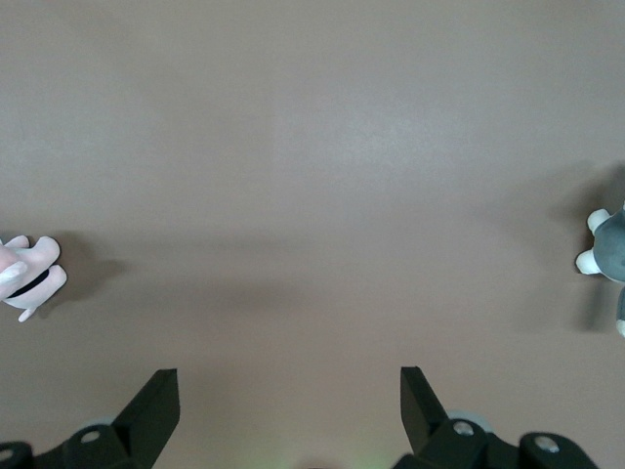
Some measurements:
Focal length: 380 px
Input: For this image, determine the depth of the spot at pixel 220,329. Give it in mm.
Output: Along the camera's viewing axis, the spot at pixel 220,329 is 669 mm out.
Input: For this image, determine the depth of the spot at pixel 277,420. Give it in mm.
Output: Along the camera's viewing axis, the spot at pixel 277,420 is 693 mm out.
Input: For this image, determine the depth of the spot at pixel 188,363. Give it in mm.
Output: Along the camera's viewing axis, the spot at pixel 188,363 is 678 mm out.
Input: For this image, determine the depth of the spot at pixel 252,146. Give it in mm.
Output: Along the camera's viewing axis, the spot at pixel 252,146 is 624 mm out.
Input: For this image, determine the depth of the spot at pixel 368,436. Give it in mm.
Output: Along the camera's viewing axis, the spot at pixel 368,436 is 696 mm out.
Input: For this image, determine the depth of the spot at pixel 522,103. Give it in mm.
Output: Along the camera's viewing axis, the spot at pixel 522,103 is 611 mm out.
